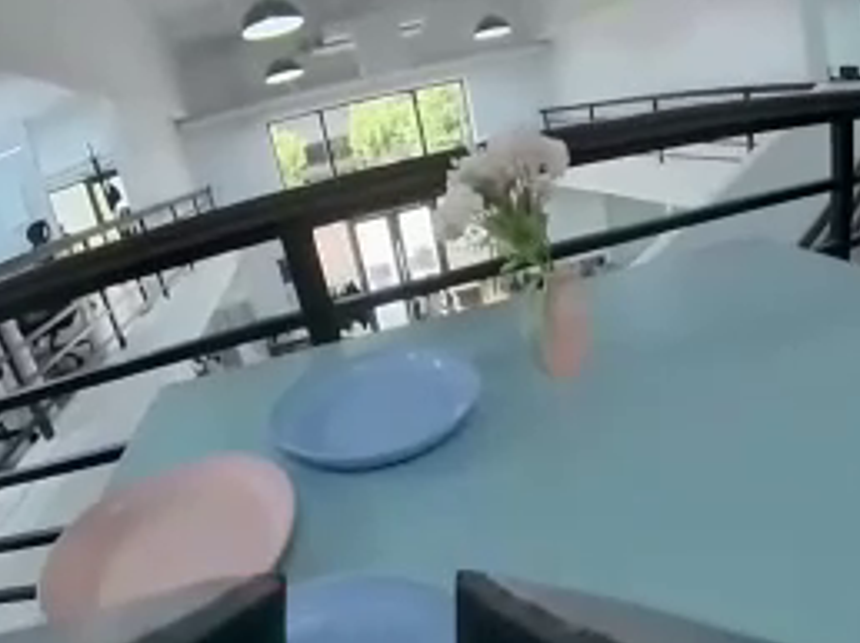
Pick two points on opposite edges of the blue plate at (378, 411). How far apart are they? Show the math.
True size ≈ 24.6 cm
Edge pixels: (274, 440), (479, 380)
Size in pixels = √((479 − 274)² + (440 − 380)²) = 214 px
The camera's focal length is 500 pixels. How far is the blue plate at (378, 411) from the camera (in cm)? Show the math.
Depth = focal length × true size ÷ size in pixels = 500 × 24.6 ÷ 214 = 57.5 cm
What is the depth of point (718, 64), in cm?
406.4
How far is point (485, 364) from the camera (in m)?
0.66
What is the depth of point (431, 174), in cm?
86.2
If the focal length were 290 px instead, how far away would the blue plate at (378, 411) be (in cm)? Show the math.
Depth = focal length × true size ÷ size in pixels = 290 × 24.6 ÷ 214 = 33.3 cm
